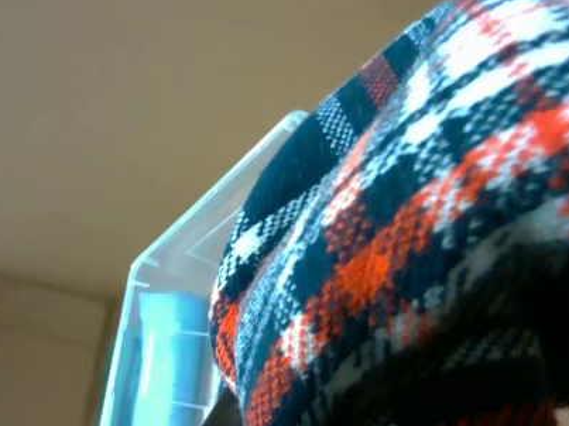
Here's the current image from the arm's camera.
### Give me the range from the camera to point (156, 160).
Around 70.9 cm.

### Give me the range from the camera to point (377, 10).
Around 49.0 cm.

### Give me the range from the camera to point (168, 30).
Around 51.5 cm.

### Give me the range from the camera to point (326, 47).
Around 53.1 cm.

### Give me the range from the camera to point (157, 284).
Around 66.6 cm.

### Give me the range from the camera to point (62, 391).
Around 106.2 cm.

